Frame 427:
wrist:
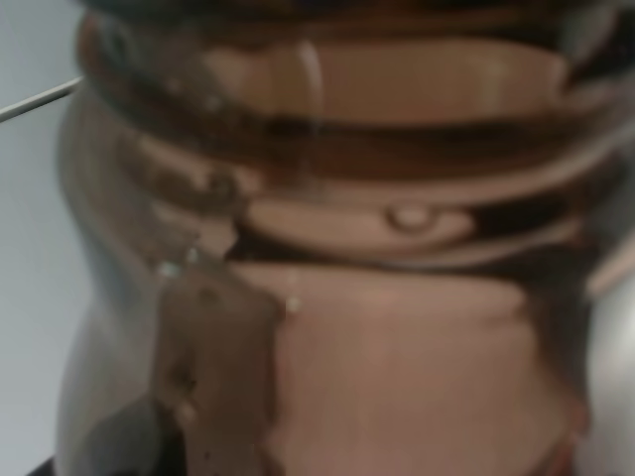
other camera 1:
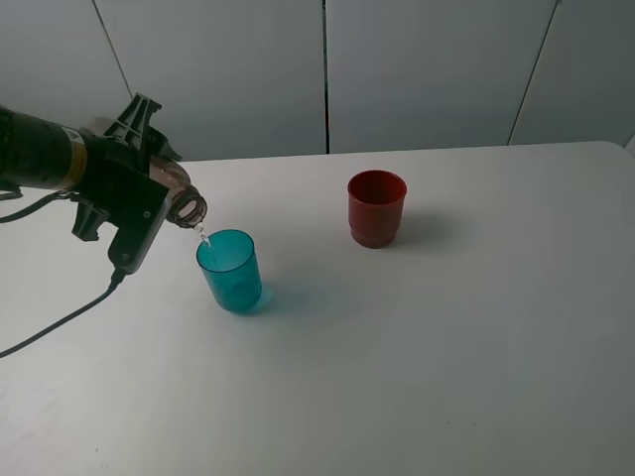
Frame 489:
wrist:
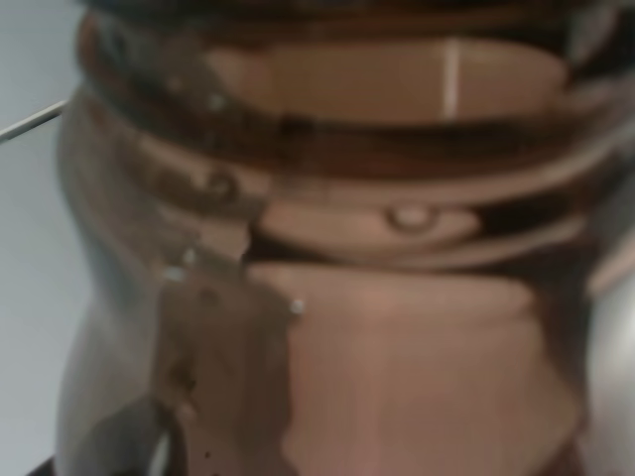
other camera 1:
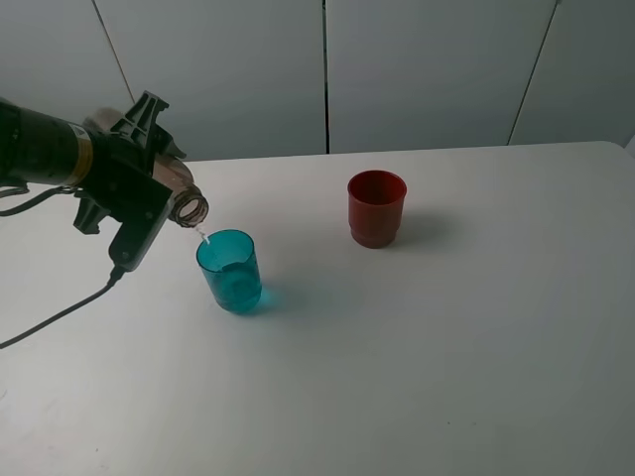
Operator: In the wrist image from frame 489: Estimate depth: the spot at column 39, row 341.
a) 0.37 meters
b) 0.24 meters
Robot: a
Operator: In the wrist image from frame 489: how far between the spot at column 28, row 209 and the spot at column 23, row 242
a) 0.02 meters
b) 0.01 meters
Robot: a
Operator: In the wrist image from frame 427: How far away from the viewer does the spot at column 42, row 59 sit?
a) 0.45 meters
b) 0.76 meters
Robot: a
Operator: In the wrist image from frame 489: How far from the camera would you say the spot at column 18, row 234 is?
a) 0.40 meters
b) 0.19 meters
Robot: a
